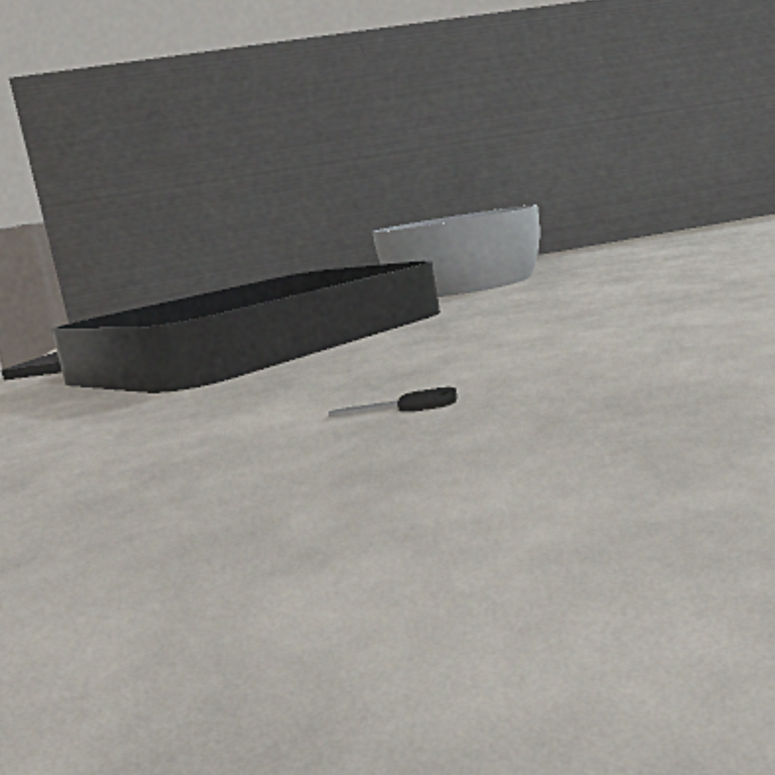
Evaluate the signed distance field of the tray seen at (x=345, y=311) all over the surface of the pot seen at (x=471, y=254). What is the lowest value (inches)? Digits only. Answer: 1.7
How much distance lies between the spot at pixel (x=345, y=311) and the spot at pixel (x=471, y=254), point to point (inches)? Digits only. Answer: 7.3
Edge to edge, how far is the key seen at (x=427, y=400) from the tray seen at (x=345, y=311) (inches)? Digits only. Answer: 6.1
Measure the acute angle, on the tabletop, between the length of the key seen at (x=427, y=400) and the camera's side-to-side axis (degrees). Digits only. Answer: 6
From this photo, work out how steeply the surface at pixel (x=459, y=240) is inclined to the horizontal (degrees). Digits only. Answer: 85
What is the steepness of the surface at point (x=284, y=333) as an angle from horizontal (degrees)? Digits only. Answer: 90
